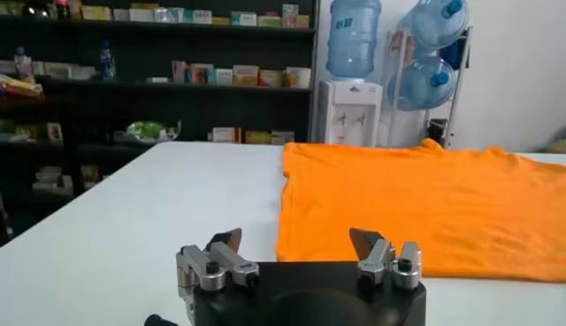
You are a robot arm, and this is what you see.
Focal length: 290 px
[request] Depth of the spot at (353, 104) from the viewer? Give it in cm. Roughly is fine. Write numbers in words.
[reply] One hundred fifty-two centimetres
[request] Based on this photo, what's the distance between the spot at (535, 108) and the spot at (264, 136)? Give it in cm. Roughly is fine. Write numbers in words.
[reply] One hundred eighty-two centimetres
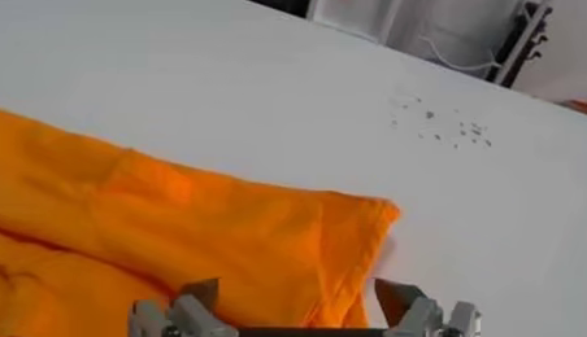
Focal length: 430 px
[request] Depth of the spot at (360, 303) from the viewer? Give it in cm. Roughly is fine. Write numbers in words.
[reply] Twenty-eight centimetres
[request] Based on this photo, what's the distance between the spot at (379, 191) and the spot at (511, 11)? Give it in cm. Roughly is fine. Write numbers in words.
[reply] One hundred sixty-two centimetres
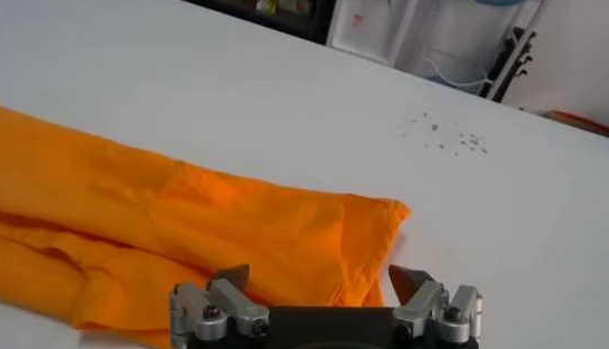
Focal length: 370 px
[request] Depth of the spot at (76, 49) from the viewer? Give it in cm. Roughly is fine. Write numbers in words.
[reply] Forty-seven centimetres
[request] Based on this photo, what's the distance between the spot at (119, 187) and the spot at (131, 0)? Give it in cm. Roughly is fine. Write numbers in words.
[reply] Forty-five centimetres
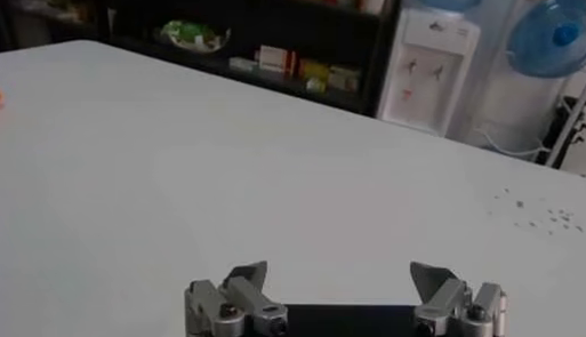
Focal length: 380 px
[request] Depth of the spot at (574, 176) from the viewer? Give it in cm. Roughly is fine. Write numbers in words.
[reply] Fifty-five centimetres
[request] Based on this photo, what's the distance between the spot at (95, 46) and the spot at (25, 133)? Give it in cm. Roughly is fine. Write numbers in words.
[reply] Thirty-nine centimetres
